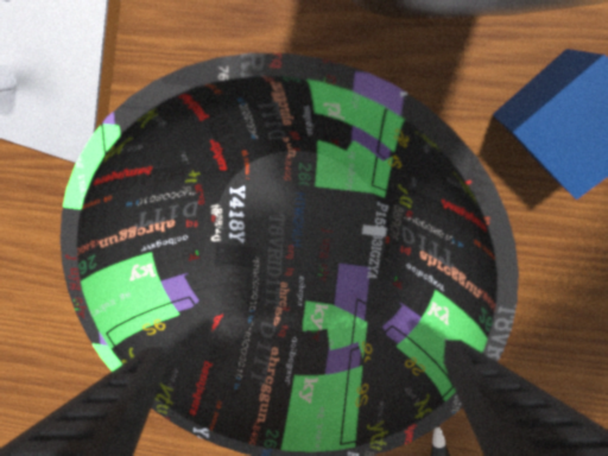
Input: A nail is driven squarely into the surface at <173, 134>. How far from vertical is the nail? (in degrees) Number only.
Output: 58
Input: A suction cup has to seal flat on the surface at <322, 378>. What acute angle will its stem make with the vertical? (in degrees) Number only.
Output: 54
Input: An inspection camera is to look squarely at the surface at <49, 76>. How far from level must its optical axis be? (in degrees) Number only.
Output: 90
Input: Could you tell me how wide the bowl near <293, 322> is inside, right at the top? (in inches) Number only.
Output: 4.6
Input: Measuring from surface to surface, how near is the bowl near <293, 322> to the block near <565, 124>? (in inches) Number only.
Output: 0.7
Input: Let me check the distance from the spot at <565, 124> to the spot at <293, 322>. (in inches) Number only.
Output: 4.3
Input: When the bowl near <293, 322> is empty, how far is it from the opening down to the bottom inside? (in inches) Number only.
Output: 1.6
